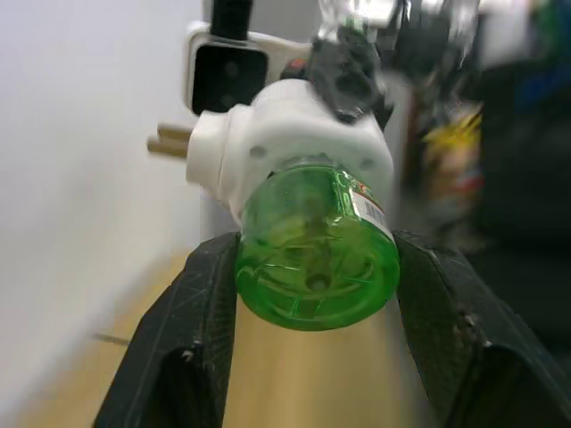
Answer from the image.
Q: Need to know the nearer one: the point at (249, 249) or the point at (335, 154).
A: point at (249, 249)
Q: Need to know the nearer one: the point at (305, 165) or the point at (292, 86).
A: point at (305, 165)
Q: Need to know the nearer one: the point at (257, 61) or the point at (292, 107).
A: point at (292, 107)
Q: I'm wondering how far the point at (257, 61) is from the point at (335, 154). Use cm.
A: 12.3
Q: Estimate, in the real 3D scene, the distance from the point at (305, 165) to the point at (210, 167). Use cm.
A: 3.6
